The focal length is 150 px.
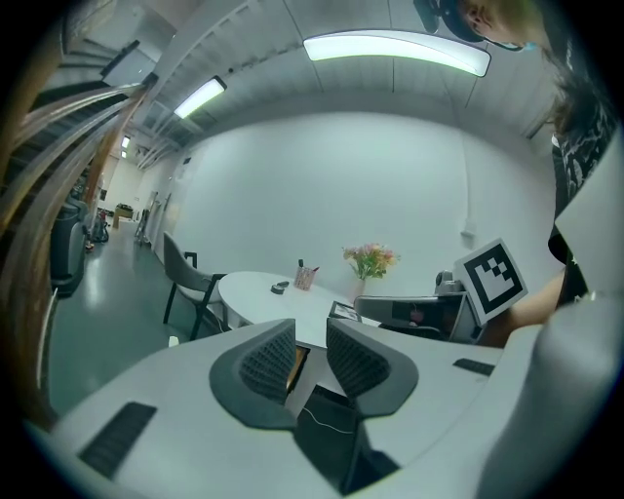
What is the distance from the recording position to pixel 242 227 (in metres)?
1.199

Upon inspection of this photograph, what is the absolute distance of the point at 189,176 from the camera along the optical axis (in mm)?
1834

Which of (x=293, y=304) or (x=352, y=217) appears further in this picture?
(x=352, y=217)

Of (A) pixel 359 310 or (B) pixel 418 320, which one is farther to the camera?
(A) pixel 359 310

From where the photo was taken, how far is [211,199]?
1460 millimetres

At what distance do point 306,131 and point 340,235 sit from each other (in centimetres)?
106.3

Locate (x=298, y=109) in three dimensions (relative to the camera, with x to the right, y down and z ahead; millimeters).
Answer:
(-143, -1518, 1274)

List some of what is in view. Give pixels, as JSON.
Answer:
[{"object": "drawer", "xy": [297, 363]}]

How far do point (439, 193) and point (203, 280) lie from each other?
5.122ft

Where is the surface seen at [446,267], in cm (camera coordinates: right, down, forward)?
(77.9, 12.0, 67.8)

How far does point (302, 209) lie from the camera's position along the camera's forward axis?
1.027 meters

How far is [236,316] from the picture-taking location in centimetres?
31.3

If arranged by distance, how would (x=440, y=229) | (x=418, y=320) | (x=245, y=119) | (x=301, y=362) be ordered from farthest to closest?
(x=245, y=119), (x=440, y=229), (x=301, y=362), (x=418, y=320)

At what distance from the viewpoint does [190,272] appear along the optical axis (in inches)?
27.73

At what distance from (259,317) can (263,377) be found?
303 millimetres

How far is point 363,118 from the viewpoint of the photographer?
1001 millimetres

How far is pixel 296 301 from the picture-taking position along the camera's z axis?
512mm

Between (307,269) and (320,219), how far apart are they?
0.402 m
